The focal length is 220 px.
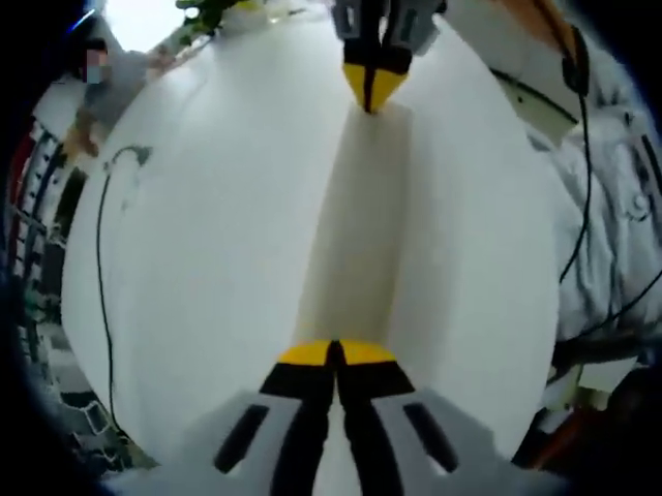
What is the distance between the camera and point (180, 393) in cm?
14.4

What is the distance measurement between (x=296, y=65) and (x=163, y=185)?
269 mm

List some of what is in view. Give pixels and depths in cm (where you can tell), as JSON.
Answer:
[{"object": "white table", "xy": [207, 269], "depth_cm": 17.4}, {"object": "black cable", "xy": [99, 248]}]

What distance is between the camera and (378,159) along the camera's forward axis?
163 mm

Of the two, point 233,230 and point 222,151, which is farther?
point 222,151

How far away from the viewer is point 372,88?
5.35 inches

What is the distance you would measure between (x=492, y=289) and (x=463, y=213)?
7.0cm

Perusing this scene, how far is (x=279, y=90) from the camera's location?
232 mm

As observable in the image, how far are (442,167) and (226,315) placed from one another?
235 millimetres

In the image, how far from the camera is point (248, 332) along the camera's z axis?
0.156m

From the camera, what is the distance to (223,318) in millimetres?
161

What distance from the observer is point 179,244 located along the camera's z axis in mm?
186

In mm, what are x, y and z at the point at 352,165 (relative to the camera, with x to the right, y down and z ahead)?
(13, -66, 168)

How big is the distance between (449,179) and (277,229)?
6.28 inches

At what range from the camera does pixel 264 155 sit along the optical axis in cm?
20.0

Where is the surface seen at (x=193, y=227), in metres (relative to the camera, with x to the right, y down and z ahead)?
(-0.147, -0.019, 0.188)

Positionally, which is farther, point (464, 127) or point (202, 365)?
point (464, 127)

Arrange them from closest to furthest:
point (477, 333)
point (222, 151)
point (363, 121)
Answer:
1. point (477, 333)
2. point (363, 121)
3. point (222, 151)
